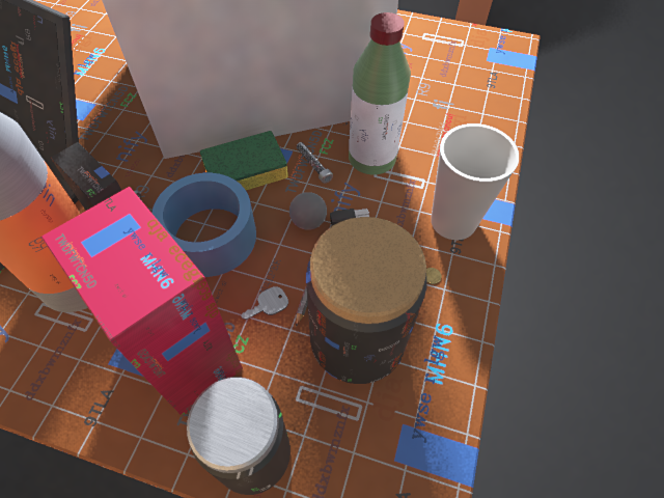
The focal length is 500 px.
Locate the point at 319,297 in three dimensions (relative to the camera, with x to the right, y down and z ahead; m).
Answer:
(-0.009, 0.034, 0.354)

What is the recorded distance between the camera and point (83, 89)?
0.660 meters

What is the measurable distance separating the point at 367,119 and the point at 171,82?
0.206 meters

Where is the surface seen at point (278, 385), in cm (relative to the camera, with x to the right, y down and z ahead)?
(-4.8, 12.3, 45.1)

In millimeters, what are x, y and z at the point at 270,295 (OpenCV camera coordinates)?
(-61, 46, 497)

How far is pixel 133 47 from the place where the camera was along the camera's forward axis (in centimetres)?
47.1

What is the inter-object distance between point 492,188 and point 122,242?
1.023 feet

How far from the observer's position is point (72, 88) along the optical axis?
0.487 meters

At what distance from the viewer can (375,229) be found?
1.217 feet

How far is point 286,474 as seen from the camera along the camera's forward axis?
412 mm

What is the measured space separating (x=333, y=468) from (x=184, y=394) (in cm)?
13.7

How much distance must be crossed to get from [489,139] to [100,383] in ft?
1.400

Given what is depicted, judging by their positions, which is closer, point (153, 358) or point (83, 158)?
point (153, 358)

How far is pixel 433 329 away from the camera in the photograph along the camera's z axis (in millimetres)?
482

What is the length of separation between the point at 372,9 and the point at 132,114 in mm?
330

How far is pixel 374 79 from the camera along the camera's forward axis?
1.569ft

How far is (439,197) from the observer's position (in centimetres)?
49.6

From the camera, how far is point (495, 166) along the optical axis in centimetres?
49.4

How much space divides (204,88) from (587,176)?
165.5 centimetres
